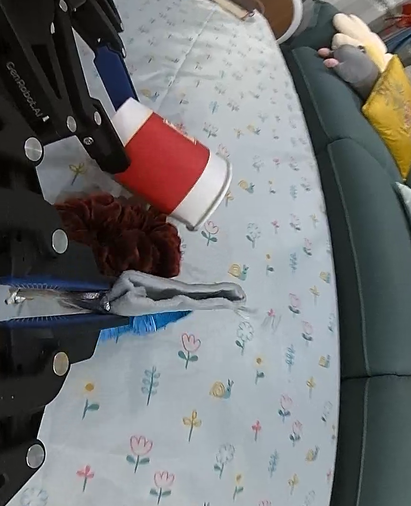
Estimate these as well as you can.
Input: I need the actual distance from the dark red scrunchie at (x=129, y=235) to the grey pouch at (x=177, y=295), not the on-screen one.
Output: 0.062m
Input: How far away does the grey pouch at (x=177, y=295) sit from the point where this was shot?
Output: 0.117m
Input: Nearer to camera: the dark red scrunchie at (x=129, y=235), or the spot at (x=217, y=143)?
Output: the dark red scrunchie at (x=129, y=235)
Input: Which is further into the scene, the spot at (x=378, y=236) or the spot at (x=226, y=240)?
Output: the spot at (x=378, y=236)
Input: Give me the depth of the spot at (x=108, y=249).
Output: 0.155m
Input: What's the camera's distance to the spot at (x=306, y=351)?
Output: 0.266m
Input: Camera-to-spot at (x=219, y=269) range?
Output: 0.237m
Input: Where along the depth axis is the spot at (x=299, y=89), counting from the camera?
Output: 0.998m
